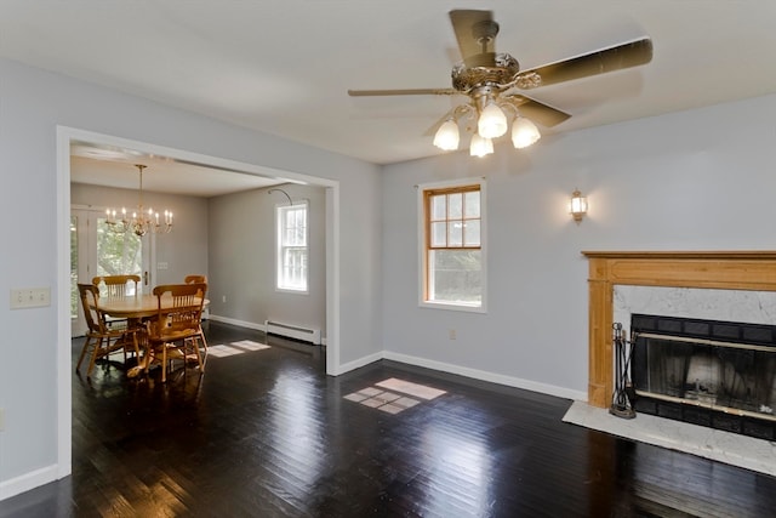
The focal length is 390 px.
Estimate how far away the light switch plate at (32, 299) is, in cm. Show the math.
Edge pixels: (10, 299), (50, 297)
True size ≈ 24.7 cm
Apparent size = √((50 − 10)² + (299 − 297)²) = 40 px
Depth = focal length × true size ÷ apparent size = 390 × 24.7 ÷ 40 = 240.8 cm
